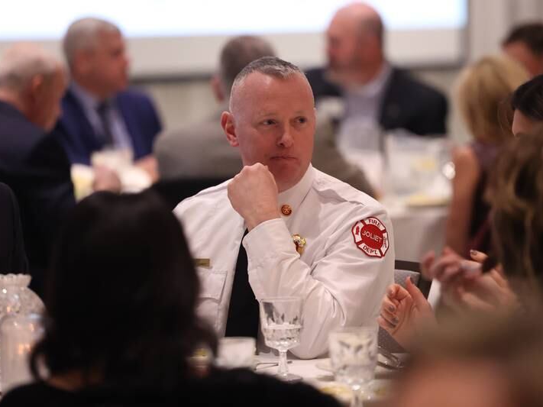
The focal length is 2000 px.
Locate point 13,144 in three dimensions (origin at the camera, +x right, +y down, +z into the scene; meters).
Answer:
(-1.08, -0.25, 8.35)

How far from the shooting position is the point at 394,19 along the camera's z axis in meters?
16.0

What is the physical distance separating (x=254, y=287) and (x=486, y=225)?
284cm

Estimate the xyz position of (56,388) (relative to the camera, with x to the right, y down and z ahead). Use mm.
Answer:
(-312, 268, 2899)

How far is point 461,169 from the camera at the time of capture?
9358 millimetres

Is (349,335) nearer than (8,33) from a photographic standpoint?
Yes

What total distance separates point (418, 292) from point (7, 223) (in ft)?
6.49

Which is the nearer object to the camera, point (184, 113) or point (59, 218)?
point (59, 218)

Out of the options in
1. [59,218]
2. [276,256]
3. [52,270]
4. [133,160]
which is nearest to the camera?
[52,270]

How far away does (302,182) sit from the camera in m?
5.47

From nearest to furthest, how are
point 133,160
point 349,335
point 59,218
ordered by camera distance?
point 349,335
point 59,218
point 133,160

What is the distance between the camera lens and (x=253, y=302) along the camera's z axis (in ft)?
17.7

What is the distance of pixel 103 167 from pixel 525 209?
7302mm

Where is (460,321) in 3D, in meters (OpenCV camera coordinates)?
(0.17, 0.11, 1.85)

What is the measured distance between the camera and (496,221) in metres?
3.47

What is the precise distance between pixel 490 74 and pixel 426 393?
7.69 metres

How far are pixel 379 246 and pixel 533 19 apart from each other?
11.4 m

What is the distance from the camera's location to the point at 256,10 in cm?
1548

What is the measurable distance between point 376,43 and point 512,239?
10.0 m

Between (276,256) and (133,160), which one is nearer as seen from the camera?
(276,256)

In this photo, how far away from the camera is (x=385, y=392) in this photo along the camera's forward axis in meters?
4.12

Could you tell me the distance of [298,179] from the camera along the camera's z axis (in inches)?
215

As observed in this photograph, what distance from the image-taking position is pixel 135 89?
1409 cm
